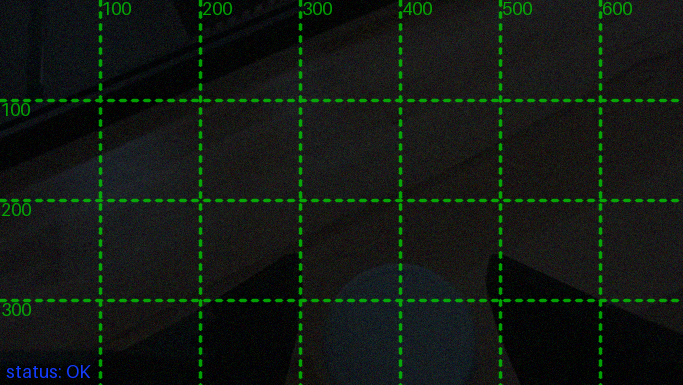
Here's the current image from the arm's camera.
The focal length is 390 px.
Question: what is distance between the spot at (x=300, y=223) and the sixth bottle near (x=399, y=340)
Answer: About 117mm.

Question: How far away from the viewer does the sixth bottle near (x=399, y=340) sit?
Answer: About 88mm.

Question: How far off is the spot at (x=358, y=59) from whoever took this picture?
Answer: About 256mm.

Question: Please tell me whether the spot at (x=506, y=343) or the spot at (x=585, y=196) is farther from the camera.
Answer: The spot at (x=585, y=196).

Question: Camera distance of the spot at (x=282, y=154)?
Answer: About 223mm.

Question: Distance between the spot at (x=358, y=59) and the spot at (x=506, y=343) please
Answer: About 207mm.

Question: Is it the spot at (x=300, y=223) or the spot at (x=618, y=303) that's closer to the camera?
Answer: The spot at (x=618, y=303).

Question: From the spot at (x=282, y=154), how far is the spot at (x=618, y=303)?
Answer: About 178mm.

